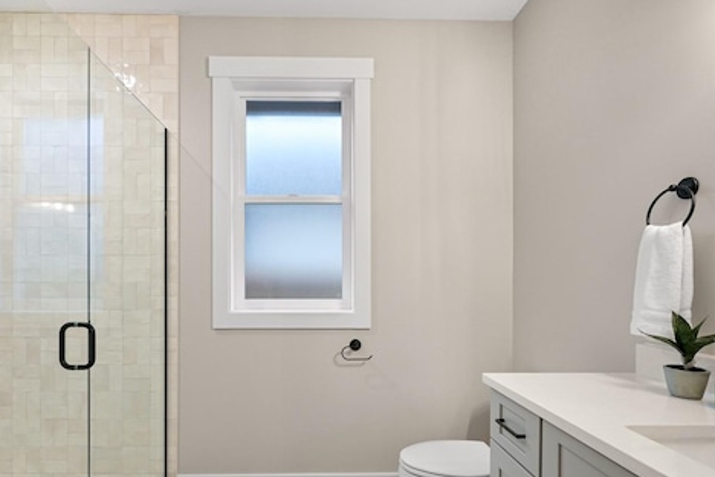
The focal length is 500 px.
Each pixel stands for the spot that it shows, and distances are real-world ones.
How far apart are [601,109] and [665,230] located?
25.9 inches

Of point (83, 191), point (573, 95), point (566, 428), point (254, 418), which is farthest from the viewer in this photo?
point (254, 418)

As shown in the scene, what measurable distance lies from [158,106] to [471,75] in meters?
1.65

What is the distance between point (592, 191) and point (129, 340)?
199 cm

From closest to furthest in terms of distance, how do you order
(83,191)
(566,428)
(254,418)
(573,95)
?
(566,428) → (83,191) → (573,95) → (254,418)

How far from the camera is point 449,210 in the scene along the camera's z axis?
269cm

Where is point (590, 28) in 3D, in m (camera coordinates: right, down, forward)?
(0.88, -0.80, 2.04)

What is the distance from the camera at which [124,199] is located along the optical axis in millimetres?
2087

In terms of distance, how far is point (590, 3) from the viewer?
2.04 meters

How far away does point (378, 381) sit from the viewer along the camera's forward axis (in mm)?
2597

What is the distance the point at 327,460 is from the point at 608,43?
2.23 metres

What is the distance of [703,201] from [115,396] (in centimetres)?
214

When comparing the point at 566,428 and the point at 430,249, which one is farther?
the point at 430,249

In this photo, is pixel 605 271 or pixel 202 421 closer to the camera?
pixel 605 271

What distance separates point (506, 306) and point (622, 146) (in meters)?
1.11

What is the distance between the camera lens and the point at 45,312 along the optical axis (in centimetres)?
146

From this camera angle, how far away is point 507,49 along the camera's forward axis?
2780 millimetres

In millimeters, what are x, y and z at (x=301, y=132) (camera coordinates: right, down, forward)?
(-318, -584, 2791)

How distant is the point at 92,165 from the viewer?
180 centimetres

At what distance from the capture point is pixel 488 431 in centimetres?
264

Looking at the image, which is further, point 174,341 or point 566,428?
point 174,341

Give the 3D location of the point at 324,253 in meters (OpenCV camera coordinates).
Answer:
(-0.19, 0.08, 2.74)

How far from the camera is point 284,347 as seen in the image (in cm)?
257
